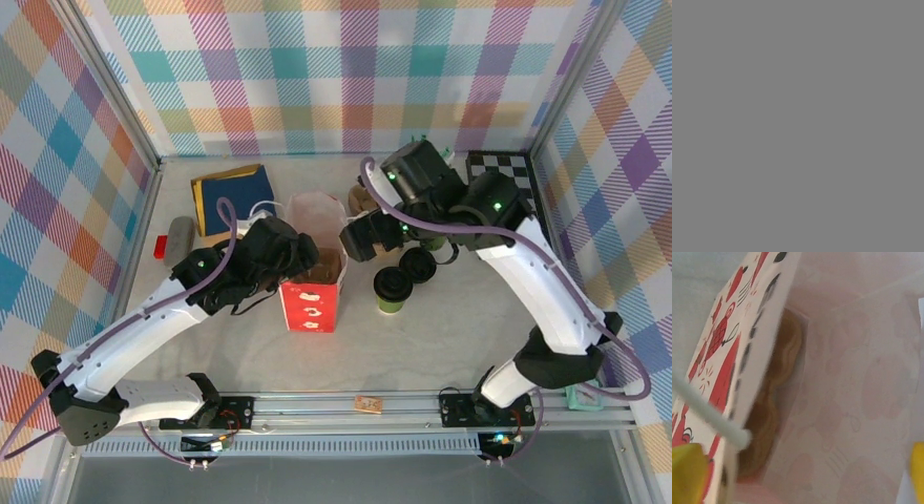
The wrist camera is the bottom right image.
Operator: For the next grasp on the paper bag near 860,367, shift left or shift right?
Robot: Right
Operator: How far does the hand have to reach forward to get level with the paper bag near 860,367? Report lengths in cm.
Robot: 13.5 cm
